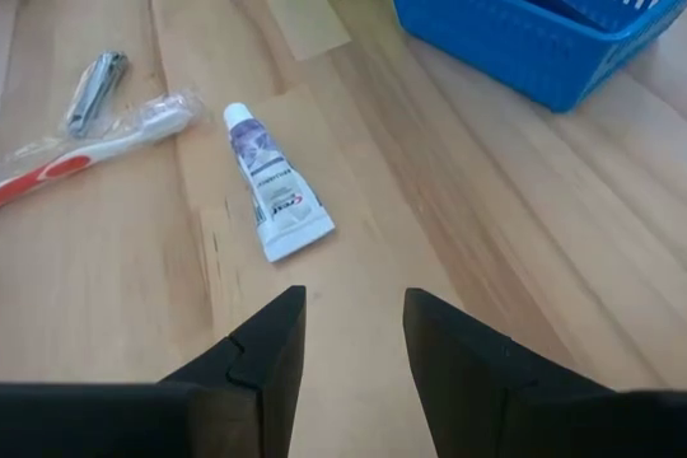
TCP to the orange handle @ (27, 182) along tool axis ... 16.0 centimetres
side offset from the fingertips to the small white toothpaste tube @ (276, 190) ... left 3.5 centimetres
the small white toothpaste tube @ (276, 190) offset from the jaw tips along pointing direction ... 11.0 centimetres
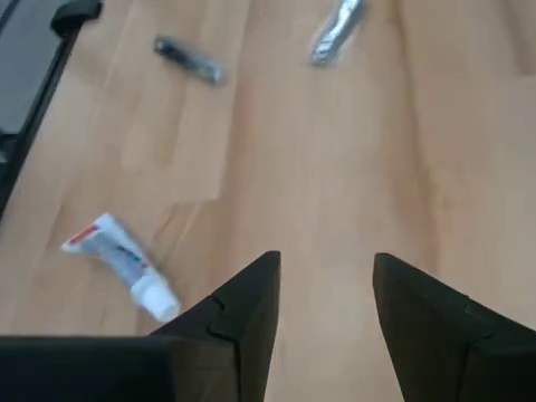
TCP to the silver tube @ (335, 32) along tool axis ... 21.9 centimetres
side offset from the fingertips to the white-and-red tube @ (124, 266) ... left 12.0 centimetres
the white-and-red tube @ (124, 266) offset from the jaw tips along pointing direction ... 10.2 centimetres
